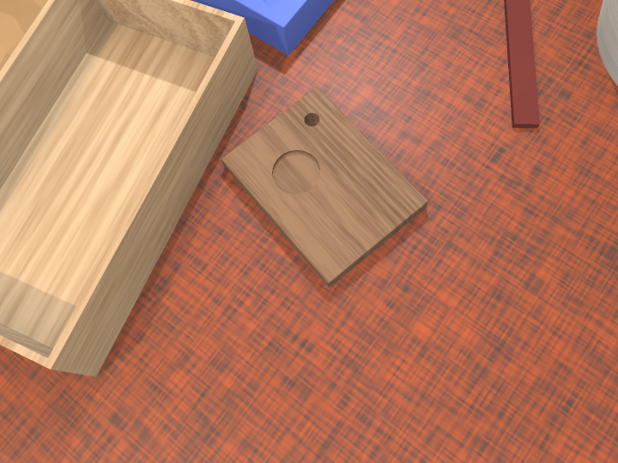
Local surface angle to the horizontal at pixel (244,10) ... 89°
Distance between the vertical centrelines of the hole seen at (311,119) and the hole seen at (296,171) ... 4.3 cm
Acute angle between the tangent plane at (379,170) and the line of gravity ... 90°
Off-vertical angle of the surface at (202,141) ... 0°
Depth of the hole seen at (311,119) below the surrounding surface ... 1.2 cm
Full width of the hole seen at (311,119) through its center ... 1.1 cm
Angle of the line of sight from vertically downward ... 19°
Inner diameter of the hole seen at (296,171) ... 3.4 cm
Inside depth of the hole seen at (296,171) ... 0.3 cm
